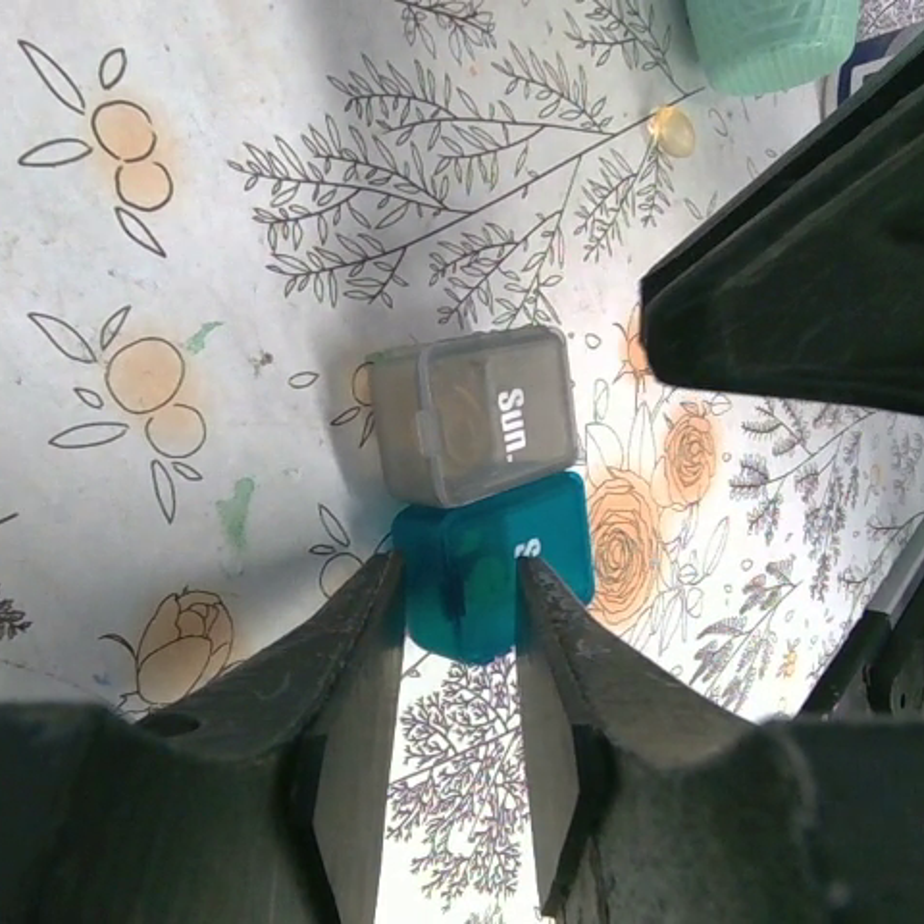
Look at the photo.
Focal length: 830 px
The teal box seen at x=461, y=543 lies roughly 0.9 cm from the fingertips.
